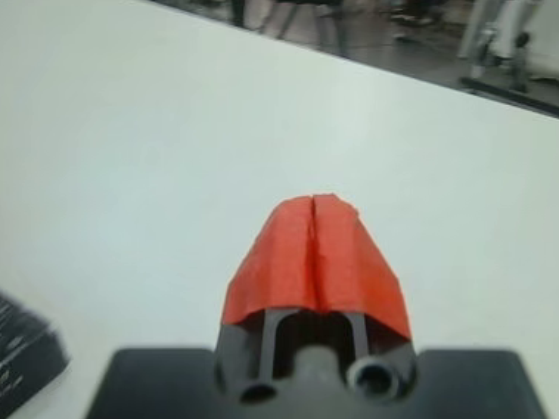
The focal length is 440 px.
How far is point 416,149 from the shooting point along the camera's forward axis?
1.381ft

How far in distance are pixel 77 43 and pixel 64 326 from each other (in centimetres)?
49.4

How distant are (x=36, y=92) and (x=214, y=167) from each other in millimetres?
225

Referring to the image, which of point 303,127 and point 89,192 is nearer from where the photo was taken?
point 89,192

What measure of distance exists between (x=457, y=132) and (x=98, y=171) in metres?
0.352

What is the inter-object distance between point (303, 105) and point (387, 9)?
501.0 cm

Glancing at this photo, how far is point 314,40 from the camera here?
11.917 feet

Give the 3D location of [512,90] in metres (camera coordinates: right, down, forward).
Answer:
(1.592, -0.810, 2.974)

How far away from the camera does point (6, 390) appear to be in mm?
175

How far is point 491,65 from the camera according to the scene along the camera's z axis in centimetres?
343.2

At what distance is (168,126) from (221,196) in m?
0.128

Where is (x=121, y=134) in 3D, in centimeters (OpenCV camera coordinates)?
(-13.6, -6.3, 39.8)

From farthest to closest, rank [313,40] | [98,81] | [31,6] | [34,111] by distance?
[313,40] > [31,6] > [98,81] > [34,111]

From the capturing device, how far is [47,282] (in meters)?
0.245

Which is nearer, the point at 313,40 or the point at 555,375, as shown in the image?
the point at 555,375

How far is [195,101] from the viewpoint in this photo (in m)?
0.475

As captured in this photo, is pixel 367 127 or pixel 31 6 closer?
pixel 367 127

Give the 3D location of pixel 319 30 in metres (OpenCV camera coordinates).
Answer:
(0.353, -1.548, 3.946)

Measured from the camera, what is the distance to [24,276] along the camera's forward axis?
0.248m

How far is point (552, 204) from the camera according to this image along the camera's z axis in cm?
35.6

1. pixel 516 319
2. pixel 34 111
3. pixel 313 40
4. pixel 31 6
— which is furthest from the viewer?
pixel 313 40

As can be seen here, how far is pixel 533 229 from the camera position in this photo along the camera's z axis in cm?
32.3

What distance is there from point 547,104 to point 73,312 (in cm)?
337.6
